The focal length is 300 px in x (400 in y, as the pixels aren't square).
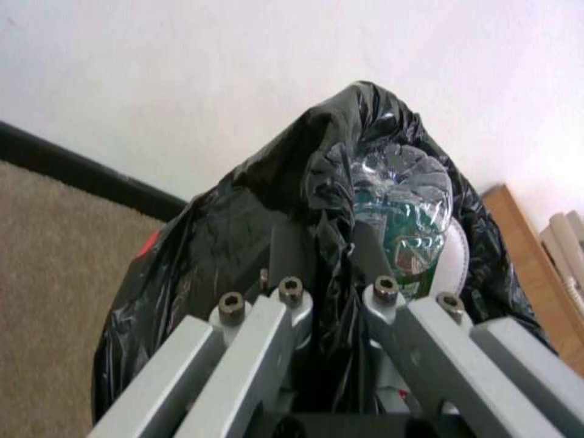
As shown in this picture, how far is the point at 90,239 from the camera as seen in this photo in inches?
17.64

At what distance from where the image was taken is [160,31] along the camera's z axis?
331 millimetres

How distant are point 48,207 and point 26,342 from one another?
0.145m

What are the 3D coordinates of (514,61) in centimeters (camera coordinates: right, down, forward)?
(31.6, -16.5, 41.3)

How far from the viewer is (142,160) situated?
456mm

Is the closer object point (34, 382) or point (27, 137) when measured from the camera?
point (34, 382)

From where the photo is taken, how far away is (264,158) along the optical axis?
14.9cm

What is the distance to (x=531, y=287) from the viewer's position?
56.2 centimetres

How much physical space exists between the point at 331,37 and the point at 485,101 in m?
0.272

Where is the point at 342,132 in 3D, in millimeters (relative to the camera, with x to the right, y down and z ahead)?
(23, -28, 130)

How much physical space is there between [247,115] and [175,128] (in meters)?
0.103

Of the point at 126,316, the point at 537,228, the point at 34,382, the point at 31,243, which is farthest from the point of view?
the point at 537,228

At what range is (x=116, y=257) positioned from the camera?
0.465m

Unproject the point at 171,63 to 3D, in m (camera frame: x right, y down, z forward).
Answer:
(-0.143, -0.141, 0.358)

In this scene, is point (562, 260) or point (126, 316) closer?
point (126, 316)

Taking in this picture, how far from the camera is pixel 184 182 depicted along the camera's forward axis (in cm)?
50.0

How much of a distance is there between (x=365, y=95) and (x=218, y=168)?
0.375m

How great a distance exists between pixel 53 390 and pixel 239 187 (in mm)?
373

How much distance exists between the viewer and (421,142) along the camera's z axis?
15.4 centimetres

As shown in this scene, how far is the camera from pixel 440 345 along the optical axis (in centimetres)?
7.1

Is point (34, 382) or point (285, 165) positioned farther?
point (34, 382)

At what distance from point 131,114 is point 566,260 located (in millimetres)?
825

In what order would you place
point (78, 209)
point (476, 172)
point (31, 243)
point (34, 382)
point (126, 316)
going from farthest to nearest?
1. point (476, 172)
2. point (78, 209)
3. point (31, 243)
4. point (34, 382)
5. point (126, 316)
